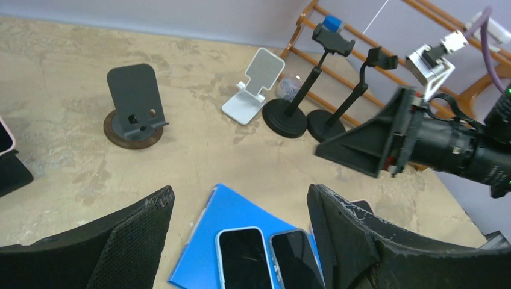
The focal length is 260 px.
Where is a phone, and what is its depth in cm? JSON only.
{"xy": [243, 264], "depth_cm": 36.3}
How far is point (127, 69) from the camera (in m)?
0.362
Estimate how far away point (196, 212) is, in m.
0.404
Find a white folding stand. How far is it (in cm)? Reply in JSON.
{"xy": [243, 105], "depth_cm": 57.9}
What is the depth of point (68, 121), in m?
0.411
